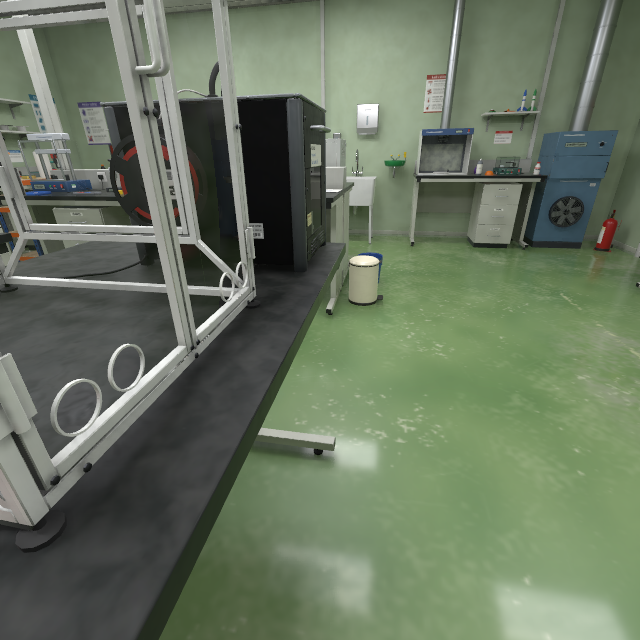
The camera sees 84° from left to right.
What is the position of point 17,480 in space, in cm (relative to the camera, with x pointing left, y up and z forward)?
(21.2, -11.2, 24.5)

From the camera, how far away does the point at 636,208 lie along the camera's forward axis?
13.890 ft

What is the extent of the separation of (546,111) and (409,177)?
1785mm

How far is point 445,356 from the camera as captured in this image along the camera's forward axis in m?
2.212

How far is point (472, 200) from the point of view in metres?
4.952

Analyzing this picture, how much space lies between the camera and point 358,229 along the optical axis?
547.6 centimetres

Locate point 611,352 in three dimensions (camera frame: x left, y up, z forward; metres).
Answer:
(-1.849, -0.206, 2.226)

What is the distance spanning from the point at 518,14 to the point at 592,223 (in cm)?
276.6

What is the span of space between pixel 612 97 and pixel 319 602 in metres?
5.946

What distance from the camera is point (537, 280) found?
11.416 ft

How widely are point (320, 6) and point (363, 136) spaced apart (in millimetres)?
1562

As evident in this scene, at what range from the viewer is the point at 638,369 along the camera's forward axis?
2.050 m

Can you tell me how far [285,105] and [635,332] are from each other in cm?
292.3

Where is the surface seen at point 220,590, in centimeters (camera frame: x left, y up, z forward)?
(29.5, -80.2, 104.0)

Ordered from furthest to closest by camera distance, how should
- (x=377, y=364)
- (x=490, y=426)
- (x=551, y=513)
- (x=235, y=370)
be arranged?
(x=377, y=364) > (x=490, y=426) > (x=551, y=513) > (x=235, y=370)

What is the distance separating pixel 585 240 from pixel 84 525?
624.5 centimetres

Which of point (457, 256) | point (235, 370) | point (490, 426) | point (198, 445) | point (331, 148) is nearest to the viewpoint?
point (198, 445)

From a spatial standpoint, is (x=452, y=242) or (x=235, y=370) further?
(x=452, y=242)

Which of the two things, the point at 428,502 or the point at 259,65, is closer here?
the point at 428,502

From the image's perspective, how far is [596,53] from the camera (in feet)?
12.742

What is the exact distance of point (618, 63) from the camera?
411.0cm

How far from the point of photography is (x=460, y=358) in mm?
2187

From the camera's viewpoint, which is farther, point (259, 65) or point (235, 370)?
point (259, 65)
